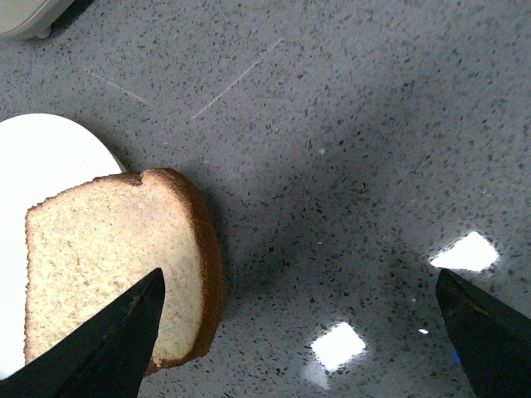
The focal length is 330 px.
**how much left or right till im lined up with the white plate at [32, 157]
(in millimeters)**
From here, 163 millimeters left.

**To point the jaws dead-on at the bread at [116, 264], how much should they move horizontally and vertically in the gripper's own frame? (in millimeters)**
The gripper should go 80 millimeters left and 36 millimeters down.

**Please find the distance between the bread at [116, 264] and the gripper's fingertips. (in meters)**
0.099 meters in a straight line.

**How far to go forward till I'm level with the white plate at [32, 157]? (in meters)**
Roughly 0.127 meters ahead of the tips.

